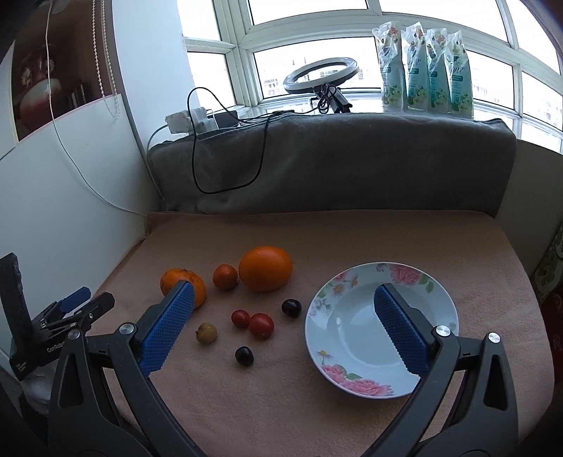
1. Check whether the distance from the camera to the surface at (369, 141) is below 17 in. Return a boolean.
True
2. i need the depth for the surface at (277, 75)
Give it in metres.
Somewhere near 0.965 m.
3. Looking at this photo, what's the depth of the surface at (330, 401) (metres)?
The surface at (330, 401) sits about 0.161 m away.
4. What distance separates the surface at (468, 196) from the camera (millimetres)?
Close to 306 mm.
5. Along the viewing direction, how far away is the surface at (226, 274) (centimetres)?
I'd estimate 31.2 cm.
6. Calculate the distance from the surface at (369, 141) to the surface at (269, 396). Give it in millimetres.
Estimated: 375 mm.
